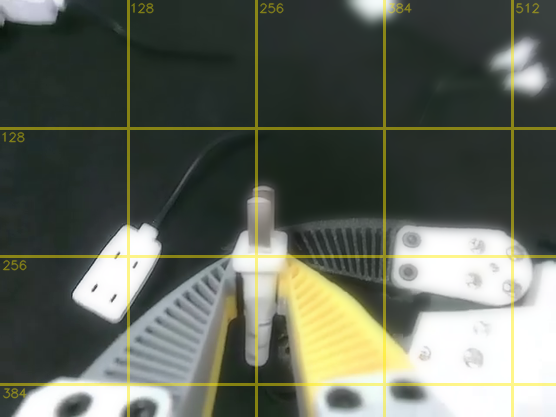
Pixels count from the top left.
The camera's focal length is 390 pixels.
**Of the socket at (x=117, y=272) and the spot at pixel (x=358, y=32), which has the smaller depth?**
the socket at (x=117, y=272)

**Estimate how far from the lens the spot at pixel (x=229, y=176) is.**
29.3 cm

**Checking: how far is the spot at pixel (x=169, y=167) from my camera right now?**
28.4 cm

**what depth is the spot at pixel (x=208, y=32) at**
33.2 cm

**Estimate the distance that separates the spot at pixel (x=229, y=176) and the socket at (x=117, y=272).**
10.2 cm

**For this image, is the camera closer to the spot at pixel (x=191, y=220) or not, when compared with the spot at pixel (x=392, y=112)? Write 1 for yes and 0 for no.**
1

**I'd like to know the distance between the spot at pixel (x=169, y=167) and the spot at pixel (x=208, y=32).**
12.8 cm

